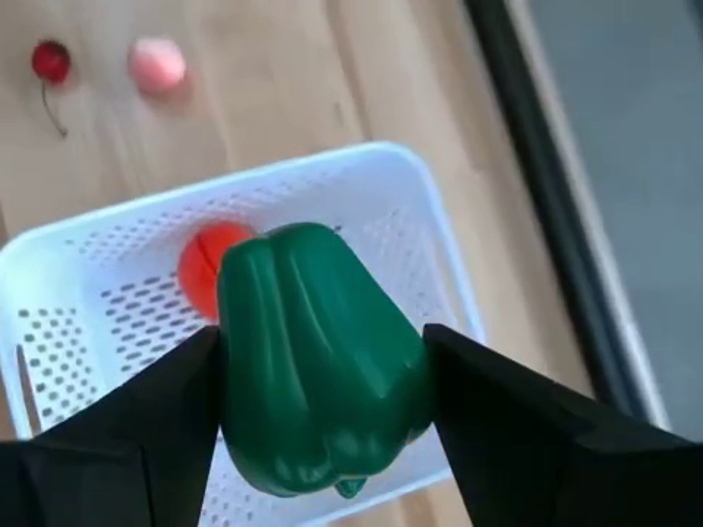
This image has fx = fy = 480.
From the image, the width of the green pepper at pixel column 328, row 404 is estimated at 4.0 centimeters.
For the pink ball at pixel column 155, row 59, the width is 3.1 centimeters.
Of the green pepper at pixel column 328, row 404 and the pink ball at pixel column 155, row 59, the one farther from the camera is the pink ball.
